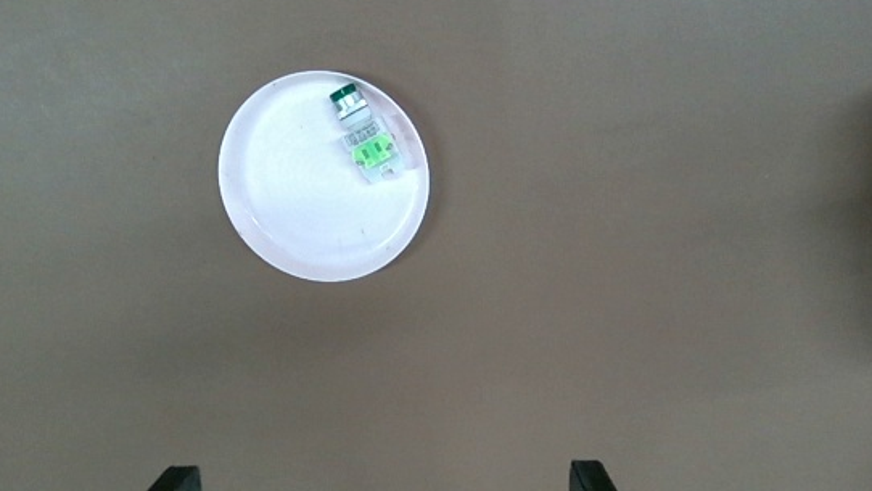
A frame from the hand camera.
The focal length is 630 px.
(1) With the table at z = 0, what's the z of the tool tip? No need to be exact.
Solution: The drop is 0.40 m.
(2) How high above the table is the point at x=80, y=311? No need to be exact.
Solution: It's 0.00 m up.
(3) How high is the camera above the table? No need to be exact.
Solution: The camera is at 0.54 m.
